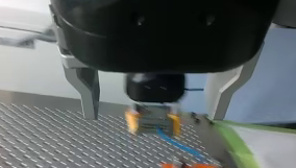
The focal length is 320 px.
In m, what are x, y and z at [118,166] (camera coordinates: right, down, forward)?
(-0.043, 0.120, 0.455)

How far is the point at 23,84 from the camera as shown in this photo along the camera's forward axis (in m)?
1.076

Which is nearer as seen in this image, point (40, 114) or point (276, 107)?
point (40, 114)

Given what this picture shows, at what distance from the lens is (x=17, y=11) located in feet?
3.670

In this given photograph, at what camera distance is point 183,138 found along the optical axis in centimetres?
57.7

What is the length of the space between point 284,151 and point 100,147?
0.351 meters

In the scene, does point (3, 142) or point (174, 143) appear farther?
point (174, 143)

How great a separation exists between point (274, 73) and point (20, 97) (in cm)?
64.7

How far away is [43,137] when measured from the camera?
492 millimetres

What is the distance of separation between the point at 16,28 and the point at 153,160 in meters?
0.748

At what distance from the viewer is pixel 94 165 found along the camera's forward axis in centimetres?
44.5

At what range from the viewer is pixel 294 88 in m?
0.821

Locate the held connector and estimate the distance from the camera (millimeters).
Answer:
(153, 120), 385 millimeters

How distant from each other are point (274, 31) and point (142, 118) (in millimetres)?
838

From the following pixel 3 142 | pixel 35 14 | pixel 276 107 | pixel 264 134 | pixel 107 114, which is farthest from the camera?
pixel 35 14

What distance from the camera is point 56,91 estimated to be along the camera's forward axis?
43.18 inches

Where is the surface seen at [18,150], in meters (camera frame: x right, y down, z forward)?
(-0.187, 0.096, 0.445)

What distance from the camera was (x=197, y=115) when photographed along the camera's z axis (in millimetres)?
690
